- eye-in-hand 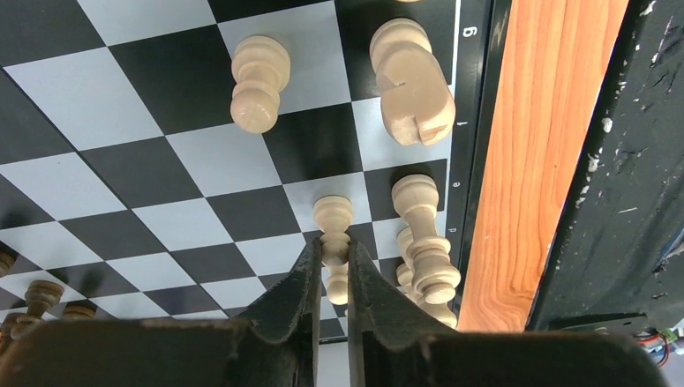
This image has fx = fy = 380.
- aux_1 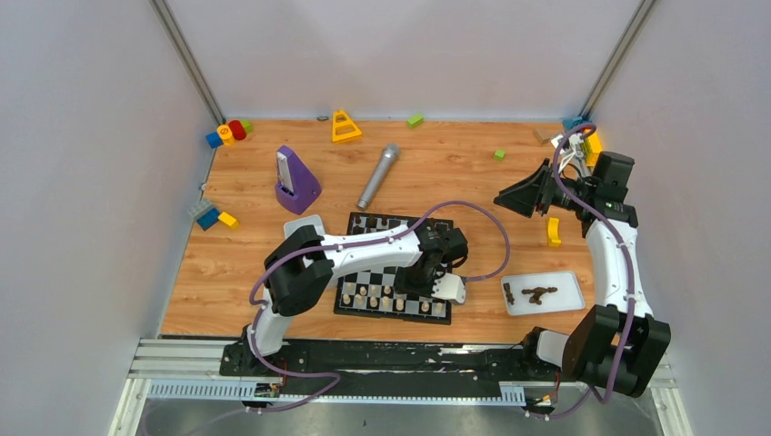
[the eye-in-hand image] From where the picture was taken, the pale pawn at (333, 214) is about 149 mm away.
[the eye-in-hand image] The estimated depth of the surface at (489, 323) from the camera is 309 mm.
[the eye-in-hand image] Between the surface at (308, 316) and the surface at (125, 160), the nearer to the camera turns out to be the surface at (308, 316).
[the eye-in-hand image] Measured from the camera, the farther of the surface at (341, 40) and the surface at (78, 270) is the surface at (78, 270).
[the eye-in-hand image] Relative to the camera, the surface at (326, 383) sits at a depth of 265 mm.
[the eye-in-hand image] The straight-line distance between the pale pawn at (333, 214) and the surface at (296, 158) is 27 mm.
